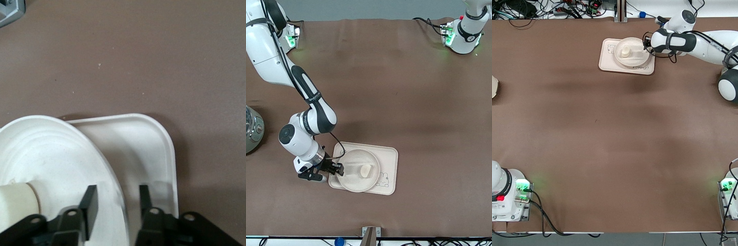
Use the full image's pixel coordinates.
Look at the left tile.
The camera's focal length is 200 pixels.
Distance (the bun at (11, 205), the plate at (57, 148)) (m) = 0.067
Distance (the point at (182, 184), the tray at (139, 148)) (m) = 0.044
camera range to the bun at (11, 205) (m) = 0.190
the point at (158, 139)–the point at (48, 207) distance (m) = 0.135
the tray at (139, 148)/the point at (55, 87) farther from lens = point at (55, 87)
